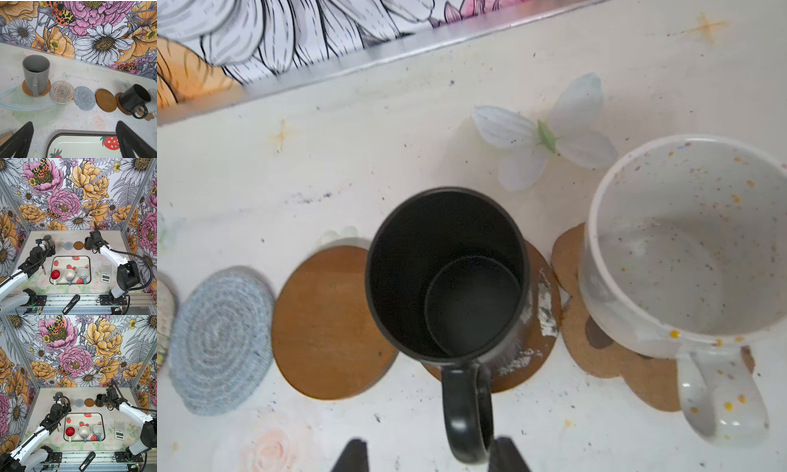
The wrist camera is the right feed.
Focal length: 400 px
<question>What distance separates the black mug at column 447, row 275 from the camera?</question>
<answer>About 28.0 cm from the camera.</answer>
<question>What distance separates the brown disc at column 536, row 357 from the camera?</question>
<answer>About 26.2 cm from the camera.</answer>
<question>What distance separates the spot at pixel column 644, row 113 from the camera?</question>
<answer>About 31.9 cm from the camera.</answer>
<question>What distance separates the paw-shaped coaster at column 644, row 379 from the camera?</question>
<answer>About 25.5 cm from the camera.</answer>
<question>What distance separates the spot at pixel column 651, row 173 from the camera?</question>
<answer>About 21.2 cm from the camera.</answer>
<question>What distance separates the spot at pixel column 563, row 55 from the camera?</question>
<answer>About 35.1 cm from the camera.</answer>
